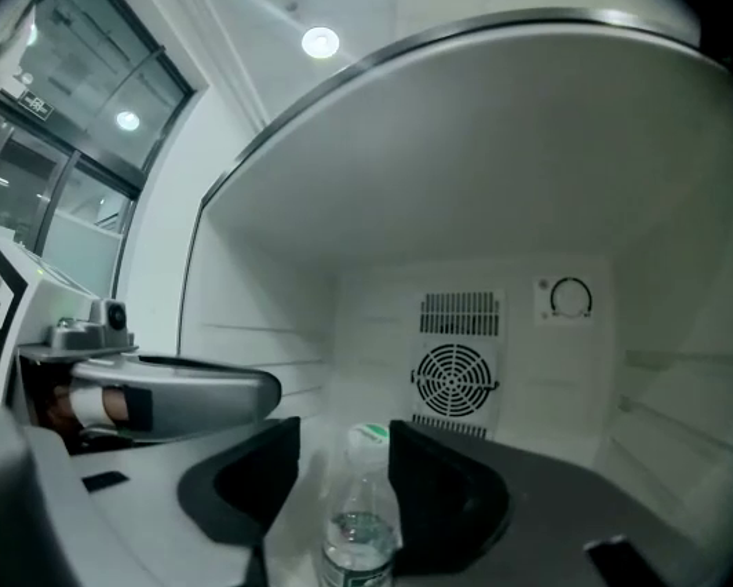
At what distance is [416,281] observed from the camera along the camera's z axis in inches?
10.18

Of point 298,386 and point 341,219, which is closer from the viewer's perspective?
point 341,219

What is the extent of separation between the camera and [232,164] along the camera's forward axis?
129 millimetres

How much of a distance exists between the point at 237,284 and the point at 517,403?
0.311m

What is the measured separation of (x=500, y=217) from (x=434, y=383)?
17.6 centimetres

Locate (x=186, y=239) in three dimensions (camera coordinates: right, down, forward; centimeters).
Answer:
(-233.0, -78.8, 212.5)

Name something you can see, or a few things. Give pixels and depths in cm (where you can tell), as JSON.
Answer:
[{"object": "green-capped water bottle", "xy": [358, 543]}, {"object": "round fan grille", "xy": [451, 378], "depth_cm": 20.4}]

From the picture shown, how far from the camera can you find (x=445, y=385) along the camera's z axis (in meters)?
0.208

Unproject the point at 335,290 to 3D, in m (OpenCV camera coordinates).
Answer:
(-0.047, -0.006, 0.313)

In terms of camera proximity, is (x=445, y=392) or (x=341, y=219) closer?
(x=341, y=219)

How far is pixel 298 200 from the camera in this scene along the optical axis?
14.5cm

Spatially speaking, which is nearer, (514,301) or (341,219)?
(341,219)

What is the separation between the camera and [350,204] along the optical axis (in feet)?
0.493

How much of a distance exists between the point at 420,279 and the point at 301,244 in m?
0.147

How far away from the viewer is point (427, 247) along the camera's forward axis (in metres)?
0.209

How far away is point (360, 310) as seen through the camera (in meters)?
0.291

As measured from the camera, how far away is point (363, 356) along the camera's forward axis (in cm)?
27.5

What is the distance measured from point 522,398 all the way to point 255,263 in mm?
313
